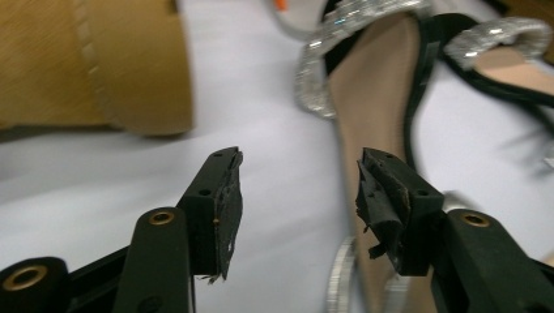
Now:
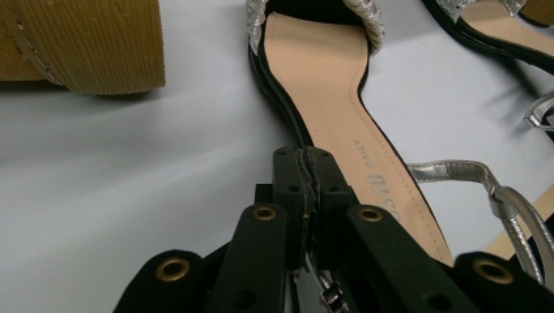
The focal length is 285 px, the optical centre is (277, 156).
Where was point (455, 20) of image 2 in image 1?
[465, 68]
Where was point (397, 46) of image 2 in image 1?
hidden
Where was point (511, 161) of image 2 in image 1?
[530, 203]
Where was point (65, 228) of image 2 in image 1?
[111, 237]
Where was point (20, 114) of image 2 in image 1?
[90, 148]
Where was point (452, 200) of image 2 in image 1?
hidden
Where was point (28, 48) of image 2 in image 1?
[102, 103]
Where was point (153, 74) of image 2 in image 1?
[185, 120]
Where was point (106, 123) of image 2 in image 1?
[149, 156]
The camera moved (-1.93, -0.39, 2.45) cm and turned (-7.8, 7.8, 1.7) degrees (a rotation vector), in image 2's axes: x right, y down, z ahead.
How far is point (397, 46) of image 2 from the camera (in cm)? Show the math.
In image 1: hidden, so can't triangulate
Estimated depth ≈ 23.8 cm
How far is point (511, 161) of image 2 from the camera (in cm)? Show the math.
In image 1: (530, 203)
Lens distortion: small
With the camera's turn undone = (530, 203) rotated by (7.8, -7.8, -1.7) degrees = (466, 155)
Disparity in x = 466 − 511 = -45 px
Pixels from centre = 466 − 277 = 189 px
Depth = (focal length × move right − pixels from centre × move ahead) / disparity = (285 × (-1.93) − 189 × 2.45) / (-45) = (-550.05 − 463.05) / (-45) = -1013.1 / (-45) = 22.5 cm
